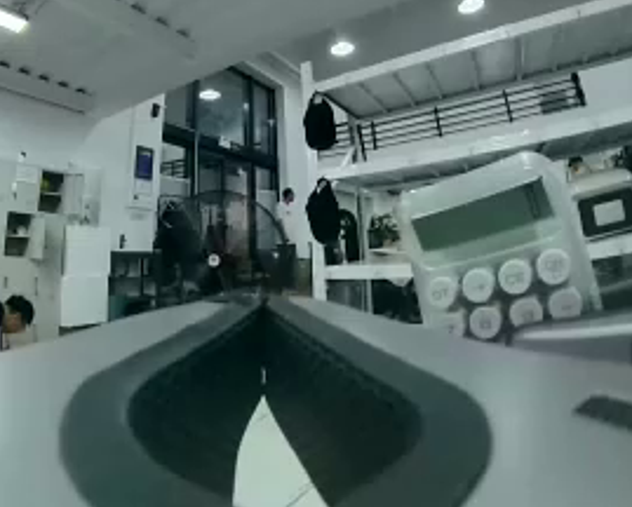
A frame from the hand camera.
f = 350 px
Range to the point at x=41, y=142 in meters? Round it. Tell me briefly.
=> I'd estimate 3.0m.
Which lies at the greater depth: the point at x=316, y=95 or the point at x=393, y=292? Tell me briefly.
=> My answer is the point at x=393, y=292.
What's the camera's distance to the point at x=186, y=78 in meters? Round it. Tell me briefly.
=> Looks like 2.7m.
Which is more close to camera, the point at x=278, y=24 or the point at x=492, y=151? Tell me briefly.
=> The point at x=492, y=151 is closest.
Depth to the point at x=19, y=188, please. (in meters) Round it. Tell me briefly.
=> The depth is 2.5m.
